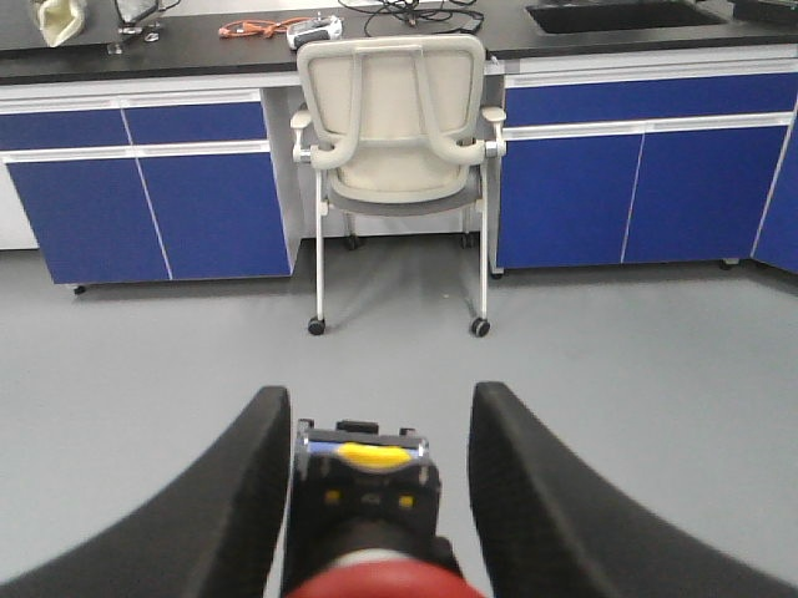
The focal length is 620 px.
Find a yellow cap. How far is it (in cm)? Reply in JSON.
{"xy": [378, 457], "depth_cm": 10.8}
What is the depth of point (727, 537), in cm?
123.0
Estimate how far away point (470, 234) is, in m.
2.27
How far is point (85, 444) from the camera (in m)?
1.54
